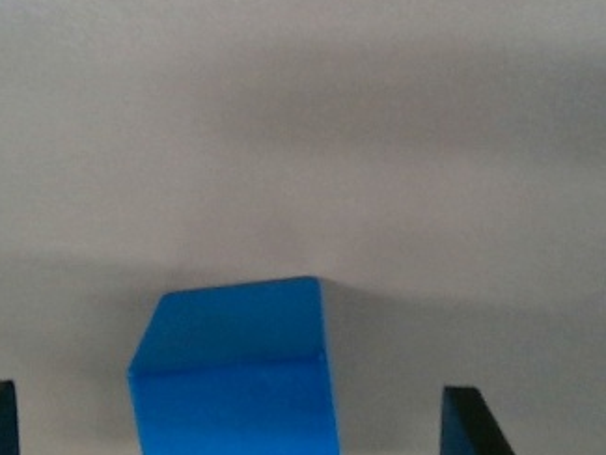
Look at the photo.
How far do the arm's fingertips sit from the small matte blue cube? ~0.6 inches
